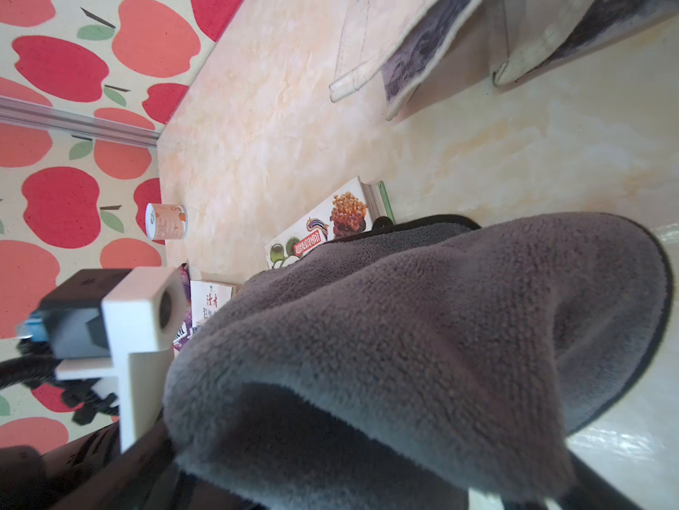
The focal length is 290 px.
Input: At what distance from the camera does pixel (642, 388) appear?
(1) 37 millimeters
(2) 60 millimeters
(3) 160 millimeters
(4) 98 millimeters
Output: (3)
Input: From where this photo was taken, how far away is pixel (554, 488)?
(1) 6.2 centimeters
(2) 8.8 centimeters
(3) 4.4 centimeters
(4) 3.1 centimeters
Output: (1)
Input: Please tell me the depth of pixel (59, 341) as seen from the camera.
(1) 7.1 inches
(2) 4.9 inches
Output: (2)
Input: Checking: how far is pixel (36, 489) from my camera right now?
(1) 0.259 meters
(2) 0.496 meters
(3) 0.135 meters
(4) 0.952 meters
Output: (3)
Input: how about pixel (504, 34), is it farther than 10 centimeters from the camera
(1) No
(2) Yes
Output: (2)
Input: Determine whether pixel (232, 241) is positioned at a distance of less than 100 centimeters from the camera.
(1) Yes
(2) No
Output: (1)
